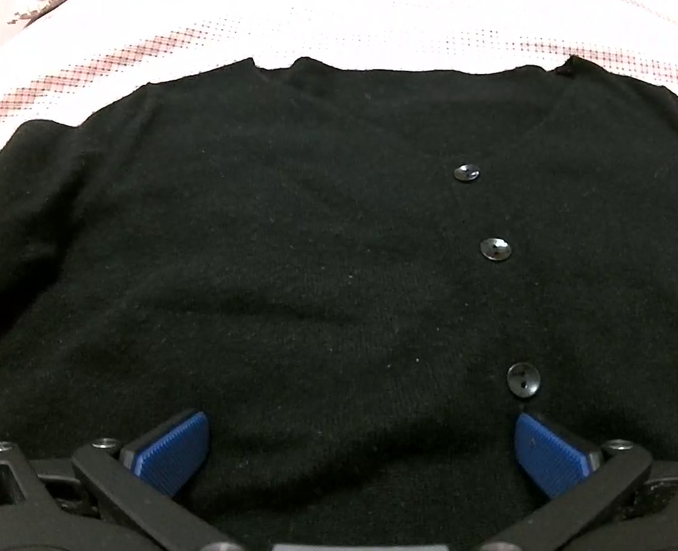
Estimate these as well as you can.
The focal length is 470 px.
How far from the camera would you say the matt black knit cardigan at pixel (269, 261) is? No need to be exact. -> ~18 cm
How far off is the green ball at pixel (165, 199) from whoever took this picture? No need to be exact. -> No green ball in this image
